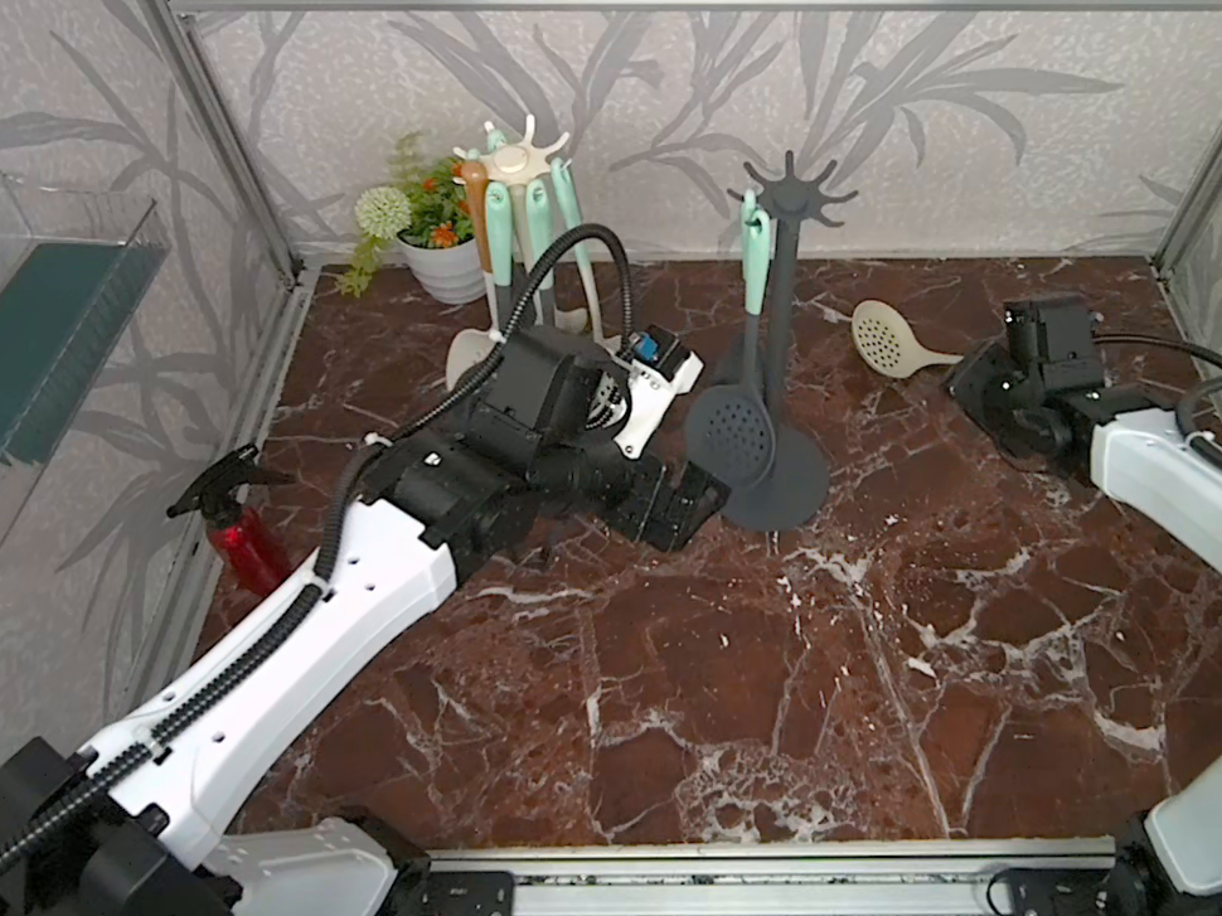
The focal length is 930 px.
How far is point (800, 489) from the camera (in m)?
1.019
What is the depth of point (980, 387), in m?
0.848
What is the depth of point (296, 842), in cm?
57.8
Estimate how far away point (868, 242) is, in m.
1.259
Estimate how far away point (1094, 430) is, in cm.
65.3
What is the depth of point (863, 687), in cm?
87.5
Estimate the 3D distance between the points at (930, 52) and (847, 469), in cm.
47.8
